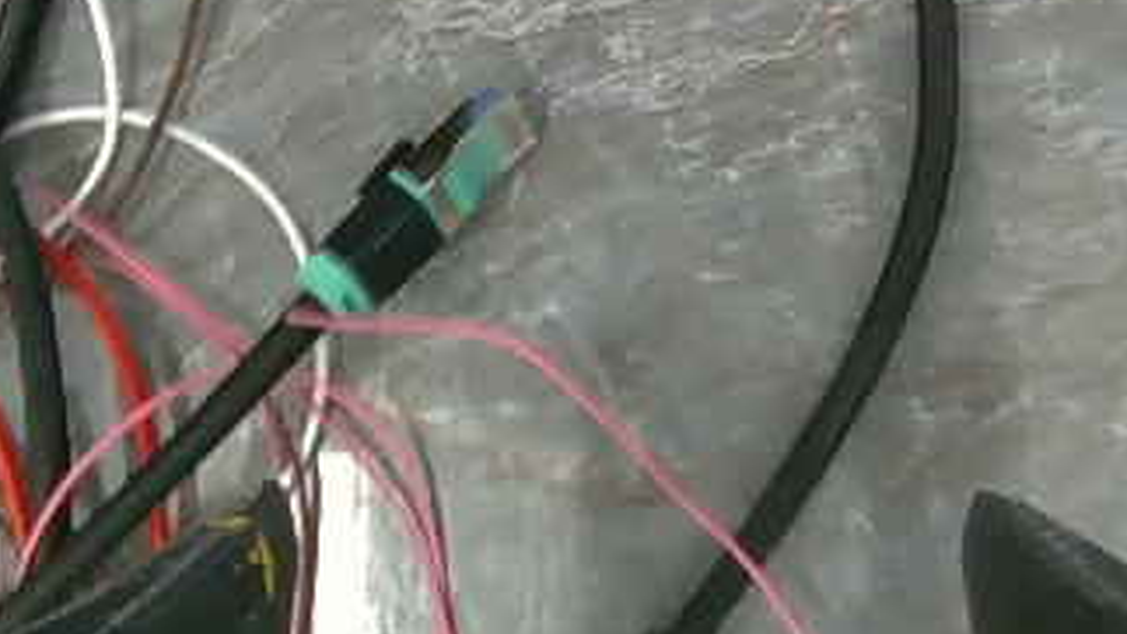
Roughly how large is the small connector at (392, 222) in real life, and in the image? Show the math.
Physical span ≈ 4.4 cm
Edge pixels: (315, 297), (517, 103)
Span in the image = sqrt((517 - 315)^2 + (297 - 103)^2) = 280 px
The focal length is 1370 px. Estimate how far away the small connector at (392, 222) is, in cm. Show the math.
Distance from the camera = focal length * physical span / span in the image = 1370 * 4.4 / 280 = 21.5 cm
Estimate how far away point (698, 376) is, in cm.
21.8
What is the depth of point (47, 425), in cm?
20.9
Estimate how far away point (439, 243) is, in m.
0.211
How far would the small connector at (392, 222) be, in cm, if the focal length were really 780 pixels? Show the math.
Distance from the camera = focal length * physical span / span in the image = 780 * 4.4 / 280 = 12.3 cm
